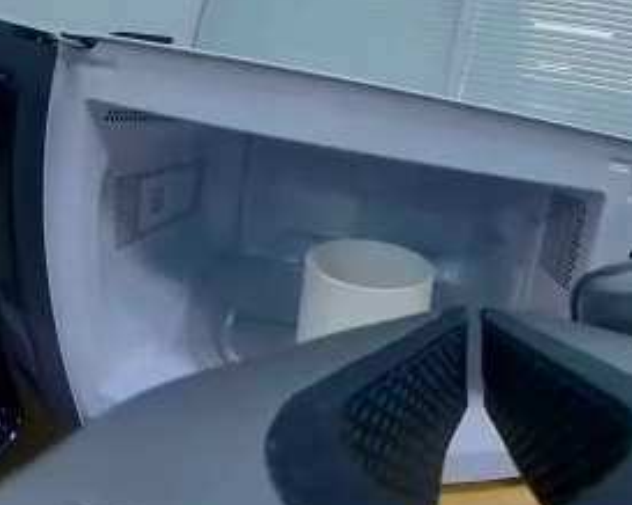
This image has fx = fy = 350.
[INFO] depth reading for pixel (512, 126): 13.6 centimetres
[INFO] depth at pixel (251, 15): 121.4 centimetres
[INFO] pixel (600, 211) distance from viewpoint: 14.7 centimetres
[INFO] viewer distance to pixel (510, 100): 74.5 centimetres
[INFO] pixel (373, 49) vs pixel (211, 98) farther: pixel (373, 49)
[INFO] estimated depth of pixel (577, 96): 63.6 centimetres
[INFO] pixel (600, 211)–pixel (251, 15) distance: 143.9 centimetres
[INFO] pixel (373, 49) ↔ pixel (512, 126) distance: 97.7 centimetres
